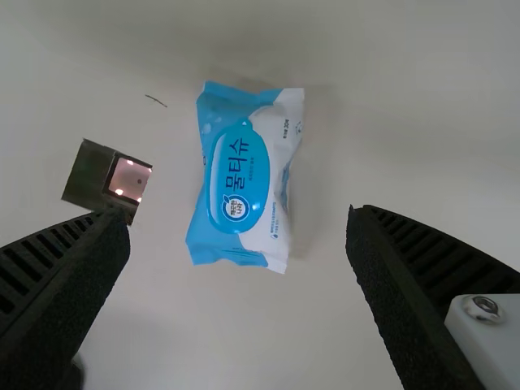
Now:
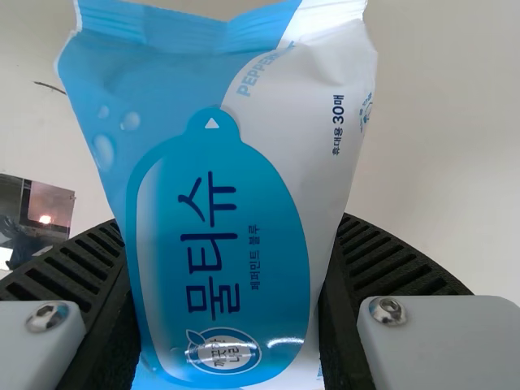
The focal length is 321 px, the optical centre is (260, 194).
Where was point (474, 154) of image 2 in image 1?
[430, 178]
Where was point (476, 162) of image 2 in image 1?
[431, 184]
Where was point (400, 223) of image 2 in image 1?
hidden
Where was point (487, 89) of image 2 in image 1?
[439, 135]
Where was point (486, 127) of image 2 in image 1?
[438, 160]
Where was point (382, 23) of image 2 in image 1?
[369, 84]
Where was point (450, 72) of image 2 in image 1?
[414, 121]
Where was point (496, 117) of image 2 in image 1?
[446, 155]
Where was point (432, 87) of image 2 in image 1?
[401, 129]
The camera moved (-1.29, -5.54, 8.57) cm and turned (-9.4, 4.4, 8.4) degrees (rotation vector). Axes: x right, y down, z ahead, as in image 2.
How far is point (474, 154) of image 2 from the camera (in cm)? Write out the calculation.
In image 1: (430, 178)
Lens distortion: small
Corrected for the turn = (430, 178) rotated by (9.4, -4.4, -8.4) degrees = (396, 103)
Disparity in x = 396 - 474 = -78 px
Pixels from centre = 396 - 260 = 136 px
Depth = (focal length · move right - pixels from centre · move ahead) / disparity = (321 · (-1.29) - 136 · 8.57) / (-78) = (-414.09 - 1165.52) / (-78) = -1579.61 / (-78) = 20.3 cm
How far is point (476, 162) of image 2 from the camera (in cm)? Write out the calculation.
In image 1: (431, 184)
Lens distortion: small
Corrected for the turn = (431, 184) rotated by (9.4, -4.4, -8.4) degrees = (397, 109)
Disparity in x = 397 - 476 = -79 px
Pixels from centre = 397 - 260 = 137 px
Depth = (focal length · move right - pixels from centre · move ahead) / disparity = (321 · (-1.29) - 137 · 8.57) / (-79) = (-414.09 - 1174.09) / (-79) = -1588.18 / (-79) = 20.1 cm
